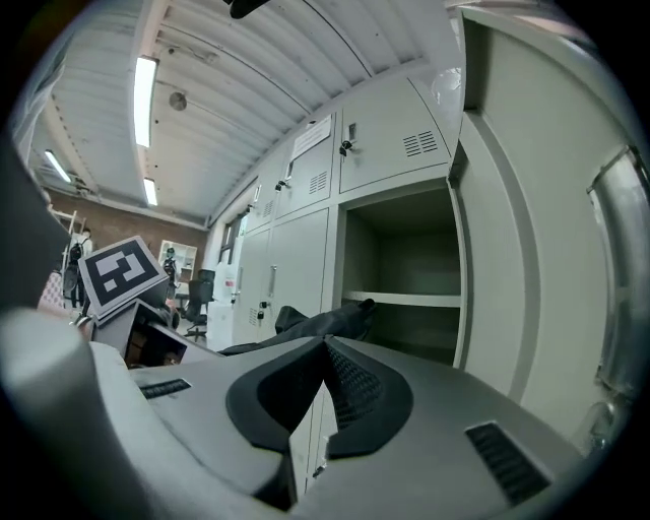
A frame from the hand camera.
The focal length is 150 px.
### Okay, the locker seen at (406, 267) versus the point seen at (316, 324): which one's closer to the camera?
the point seen at (316, 324)

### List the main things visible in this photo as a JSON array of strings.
["lockers", "gripper", "black-and-white square marker", "ceiling lights", "office chair", "dark fabric item"]

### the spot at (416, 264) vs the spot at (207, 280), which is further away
the spot at (207, 280)

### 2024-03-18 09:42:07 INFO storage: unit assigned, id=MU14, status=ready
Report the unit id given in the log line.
MU14

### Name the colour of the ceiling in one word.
White

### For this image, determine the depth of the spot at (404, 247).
615 mm

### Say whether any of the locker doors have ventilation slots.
Yes, some do.

